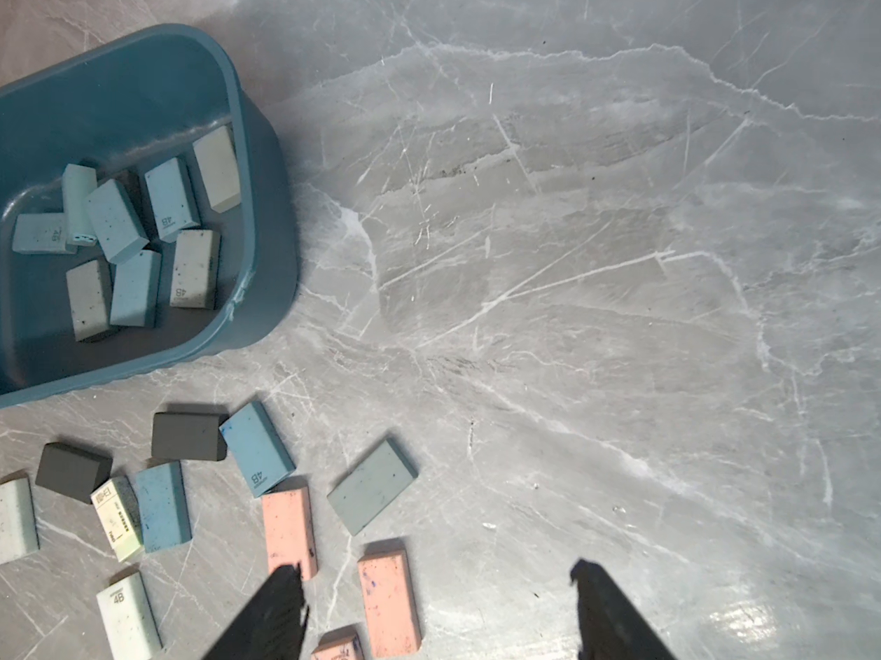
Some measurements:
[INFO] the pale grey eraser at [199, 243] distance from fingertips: 25.8cm
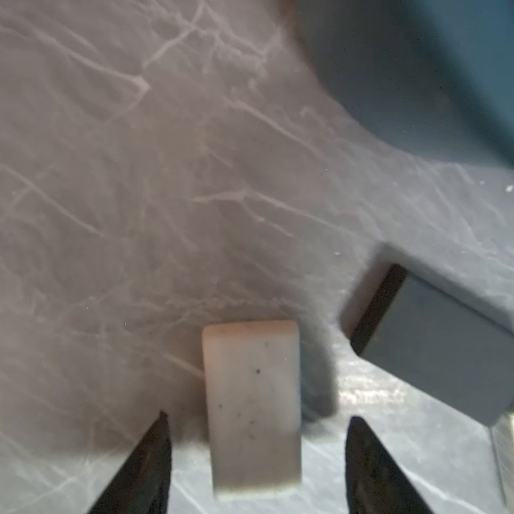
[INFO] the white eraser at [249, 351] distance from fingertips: 2.5cm
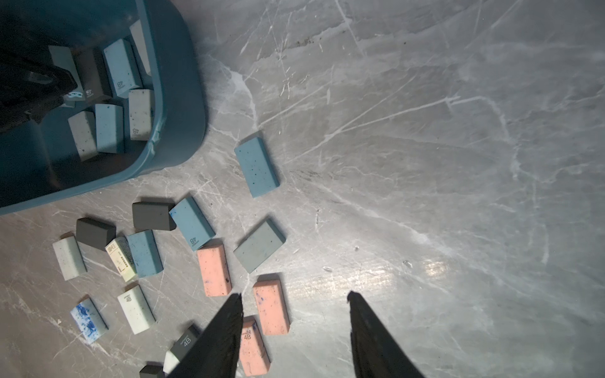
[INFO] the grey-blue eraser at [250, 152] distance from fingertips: 12.4cm
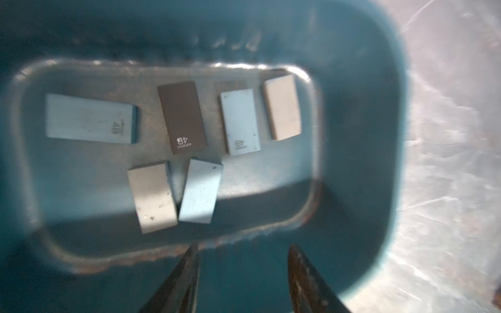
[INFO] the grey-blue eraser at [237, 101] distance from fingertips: 9.2cm
